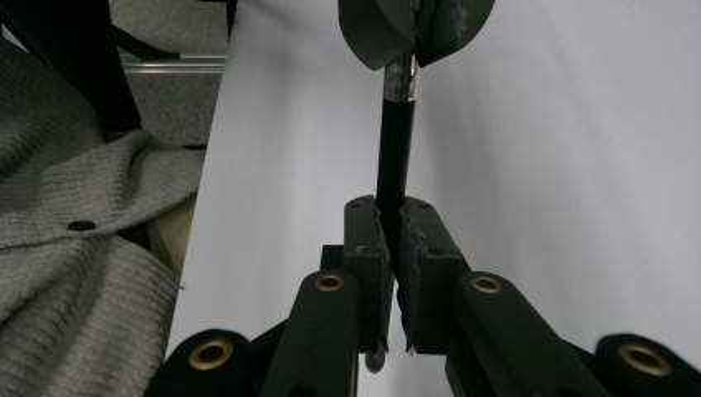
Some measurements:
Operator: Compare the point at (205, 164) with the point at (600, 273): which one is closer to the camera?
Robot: point at (600, 273)
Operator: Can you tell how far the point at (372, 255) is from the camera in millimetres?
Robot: 76
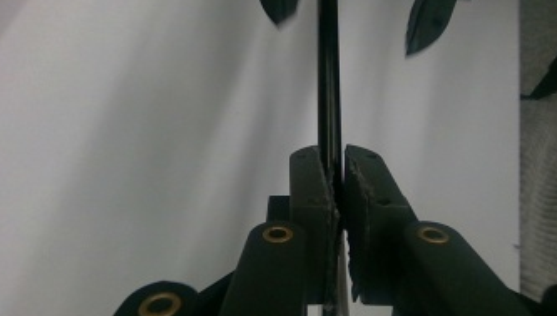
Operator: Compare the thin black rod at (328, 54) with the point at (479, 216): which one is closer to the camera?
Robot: thin black rod at (328, 54)
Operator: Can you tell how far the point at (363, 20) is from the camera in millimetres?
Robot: 217
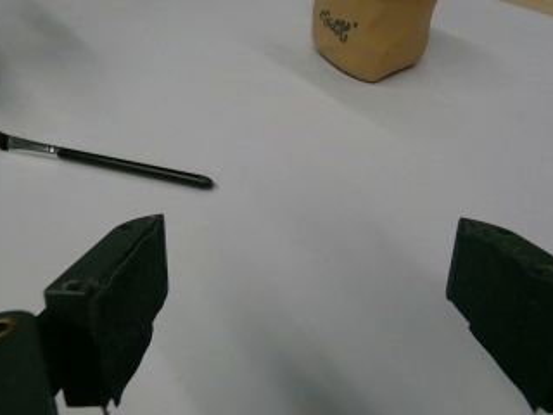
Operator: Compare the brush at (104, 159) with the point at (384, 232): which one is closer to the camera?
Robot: point at (384, 232)
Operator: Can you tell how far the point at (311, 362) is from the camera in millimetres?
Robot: 149
